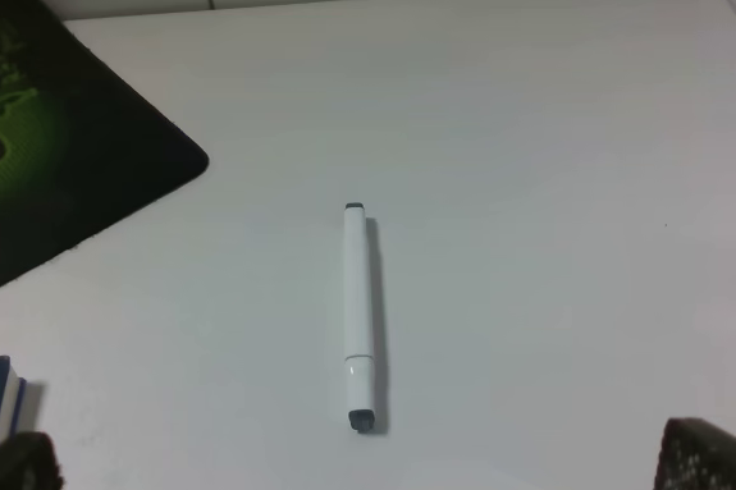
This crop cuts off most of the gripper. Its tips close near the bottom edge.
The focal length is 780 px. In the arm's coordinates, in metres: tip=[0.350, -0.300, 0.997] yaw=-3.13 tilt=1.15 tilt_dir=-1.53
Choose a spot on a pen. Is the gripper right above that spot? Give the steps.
Pen: pixel (355, 315)
Where the gripper would land: below the picture
Error right in the picture ≈ 0.009 m
Error up in the picture ≈ 0.225 m
Picture right, in the arm's axes = (cos(yaw), sin(yaw)) = (cos(-3.13), sin(-3.13)) = (-1.000, -0.012)
Picture up, in the arm's axes = (-sin(yaw), cos(yaw)) = (0.012, -1.000)
Move = error right · picture right + error up · picture up = 0.009 · (-1.000, -0.012) + 0.225 · (0.012, -1.000) = (-0.006, -0.225) m
New position = tip + move = (0.350, -0.300) + (-0.006, -0.225) = (0.344, -0.525) m
Length of the move = √((-0.006)² + (-0.225)²) = 0.225 m
Lined up (within 0.02 m)? 0.225 ≥ 0.02, so no
